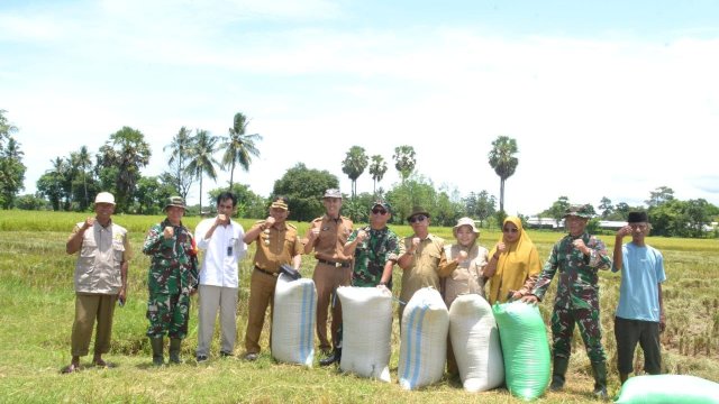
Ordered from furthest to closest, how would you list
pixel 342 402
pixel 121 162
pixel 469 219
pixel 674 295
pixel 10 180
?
pixel 121 162, pixel 10 180, pixel 674 295, pixel 469 219, pixel 342 402

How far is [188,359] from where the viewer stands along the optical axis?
648cm

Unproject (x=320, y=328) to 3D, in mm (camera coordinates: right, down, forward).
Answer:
(-420, 1370, 6637)

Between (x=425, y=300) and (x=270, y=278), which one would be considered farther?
(x=270, y=278)

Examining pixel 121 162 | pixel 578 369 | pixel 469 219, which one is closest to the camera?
pixel 469 219

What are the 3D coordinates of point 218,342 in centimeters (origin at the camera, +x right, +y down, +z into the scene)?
(-166, 166, 721)

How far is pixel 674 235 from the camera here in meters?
61.5

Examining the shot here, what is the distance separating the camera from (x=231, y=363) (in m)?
6.14

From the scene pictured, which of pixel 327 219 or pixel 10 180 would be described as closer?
pixel 327 219

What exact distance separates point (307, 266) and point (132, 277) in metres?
4.89

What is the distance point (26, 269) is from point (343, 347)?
9.33 m

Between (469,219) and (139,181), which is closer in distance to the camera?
(469,219)

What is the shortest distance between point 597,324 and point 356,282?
2.27 metres

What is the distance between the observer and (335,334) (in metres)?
6.35

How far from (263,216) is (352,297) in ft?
187

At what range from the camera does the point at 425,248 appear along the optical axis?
5.92m

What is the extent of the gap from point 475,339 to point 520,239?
1.02 m

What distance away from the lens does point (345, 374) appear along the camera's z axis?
5762mm

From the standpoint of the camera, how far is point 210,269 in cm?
639

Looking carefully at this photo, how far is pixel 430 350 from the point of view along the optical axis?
17.9ft

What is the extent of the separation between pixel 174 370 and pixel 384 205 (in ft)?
8.37

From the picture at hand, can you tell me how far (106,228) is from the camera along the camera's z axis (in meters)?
6.11

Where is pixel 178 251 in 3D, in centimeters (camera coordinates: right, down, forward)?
(-183, 51, 619)
